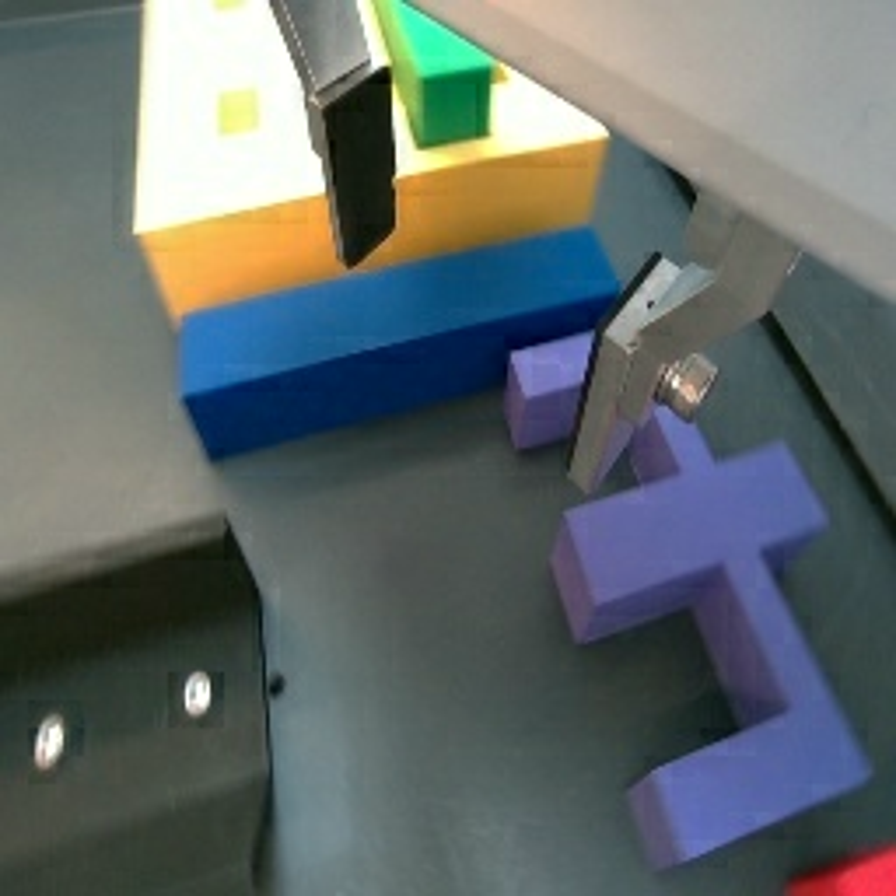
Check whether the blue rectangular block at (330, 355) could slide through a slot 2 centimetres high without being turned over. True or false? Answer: false
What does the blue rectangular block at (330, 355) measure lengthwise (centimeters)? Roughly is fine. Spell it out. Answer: nineteen centimetres
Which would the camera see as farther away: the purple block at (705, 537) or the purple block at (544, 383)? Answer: the purple block at (544, 383)
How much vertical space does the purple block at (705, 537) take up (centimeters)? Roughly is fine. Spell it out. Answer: three centimetres
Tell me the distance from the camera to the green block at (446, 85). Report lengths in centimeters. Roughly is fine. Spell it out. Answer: twenty-six centimetres
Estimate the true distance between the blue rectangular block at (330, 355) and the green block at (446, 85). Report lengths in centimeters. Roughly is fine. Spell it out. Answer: eleven centimetres
